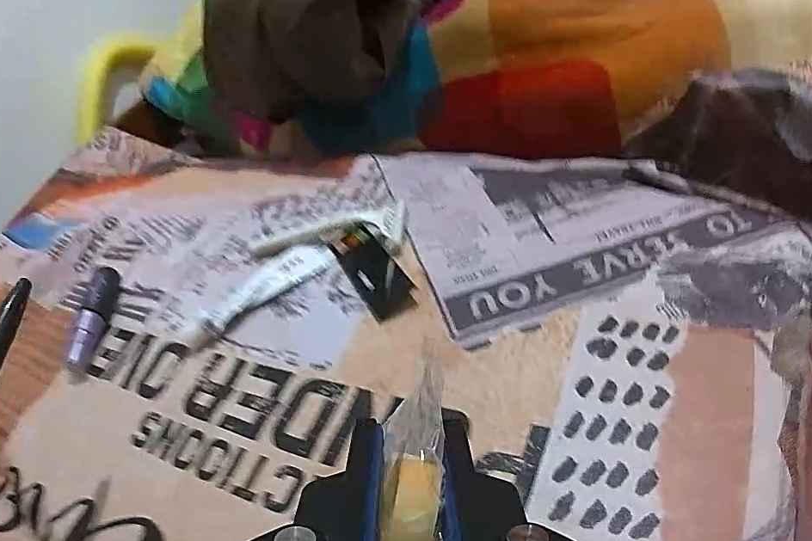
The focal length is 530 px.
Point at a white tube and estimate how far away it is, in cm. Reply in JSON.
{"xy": [302, 263], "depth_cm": 31.4}
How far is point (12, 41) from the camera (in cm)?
89.4
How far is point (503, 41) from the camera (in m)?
0.374
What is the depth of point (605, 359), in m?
0.221
